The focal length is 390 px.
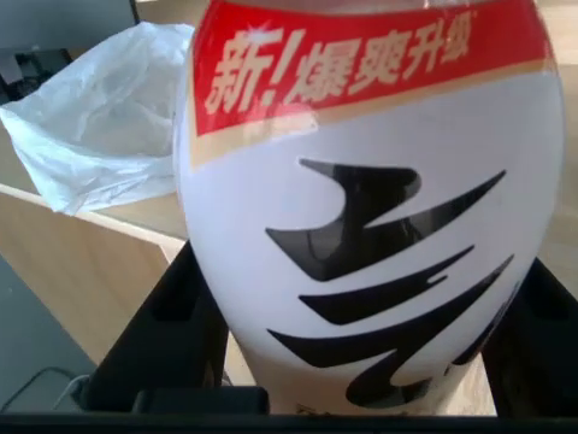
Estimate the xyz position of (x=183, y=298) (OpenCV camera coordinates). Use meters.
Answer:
(-0.023, 0.018, 0.090)

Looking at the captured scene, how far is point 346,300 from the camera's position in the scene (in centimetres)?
6.7

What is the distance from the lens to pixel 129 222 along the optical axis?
1.421 feet

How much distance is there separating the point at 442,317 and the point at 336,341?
2.0cm

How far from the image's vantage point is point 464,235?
0.198 ft

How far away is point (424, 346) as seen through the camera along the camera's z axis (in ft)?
0.239

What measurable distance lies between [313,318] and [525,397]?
4.5 centimetres

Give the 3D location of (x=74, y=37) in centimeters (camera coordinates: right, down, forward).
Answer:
(-46.5, -38.9, 89.3)

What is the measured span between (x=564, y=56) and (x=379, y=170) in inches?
24.46

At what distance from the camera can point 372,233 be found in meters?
0.060

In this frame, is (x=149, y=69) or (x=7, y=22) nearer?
(x=149, y=69)

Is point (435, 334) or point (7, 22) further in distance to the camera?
point (7, 22)

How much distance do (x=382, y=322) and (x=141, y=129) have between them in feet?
1.989

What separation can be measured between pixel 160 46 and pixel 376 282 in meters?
0.621

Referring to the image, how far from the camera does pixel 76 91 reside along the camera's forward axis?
0.489 m

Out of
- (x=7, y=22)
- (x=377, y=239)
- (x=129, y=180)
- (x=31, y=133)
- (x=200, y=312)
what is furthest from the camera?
(x=7, y=22)

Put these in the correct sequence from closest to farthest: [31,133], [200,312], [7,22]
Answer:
[200,312] → [31,133] → [7,22]

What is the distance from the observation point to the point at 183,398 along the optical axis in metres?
0.064

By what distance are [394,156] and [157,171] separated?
34.5 centimetres

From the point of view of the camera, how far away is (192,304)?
0.293ft

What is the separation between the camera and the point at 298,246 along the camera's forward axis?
6.3 centimetres

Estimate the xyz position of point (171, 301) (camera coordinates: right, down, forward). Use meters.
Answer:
(-0.025, 0.019, 0.089)

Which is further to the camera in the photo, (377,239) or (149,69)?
(149,69)
